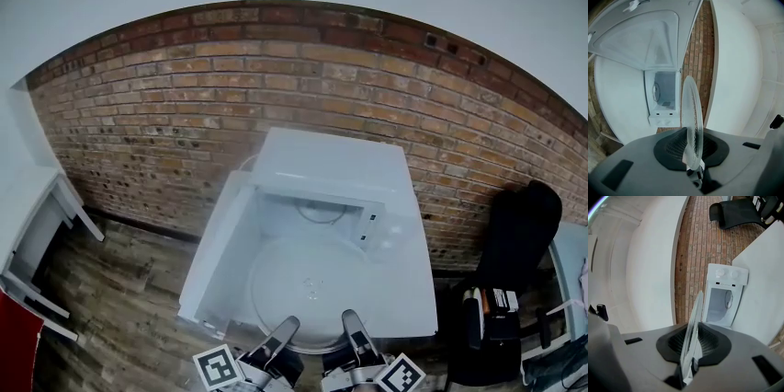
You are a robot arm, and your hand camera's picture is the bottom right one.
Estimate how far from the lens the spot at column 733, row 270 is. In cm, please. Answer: It's 24.0 centimetres away.
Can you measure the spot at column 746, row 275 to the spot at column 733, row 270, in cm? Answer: Estimated: 9.1 centimetres.
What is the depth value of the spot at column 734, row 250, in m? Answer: Estimated at 0.425 metres.
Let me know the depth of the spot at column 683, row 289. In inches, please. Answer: 30.9 inches.
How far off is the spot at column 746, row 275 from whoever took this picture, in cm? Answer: Depth: 21.3 centimetres.
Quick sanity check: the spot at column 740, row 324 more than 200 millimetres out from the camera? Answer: Yes.
